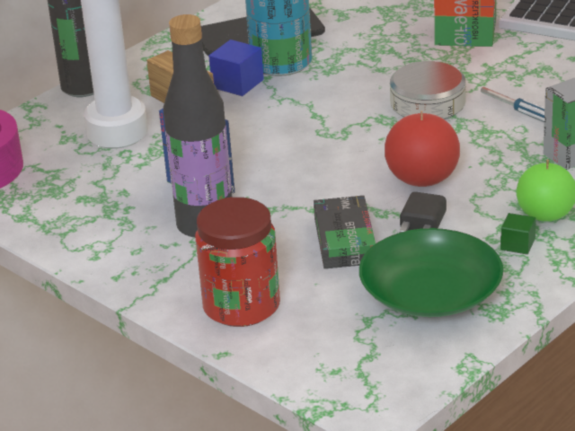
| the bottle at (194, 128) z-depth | 1.63 m |
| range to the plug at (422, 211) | 1.68 m |
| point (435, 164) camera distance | 1.71 m |
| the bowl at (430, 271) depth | 1.62 m |
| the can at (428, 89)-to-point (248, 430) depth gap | 0.79 m |
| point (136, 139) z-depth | 1.85 m |
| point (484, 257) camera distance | 1.61 m |
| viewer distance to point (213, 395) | 2.54 m |
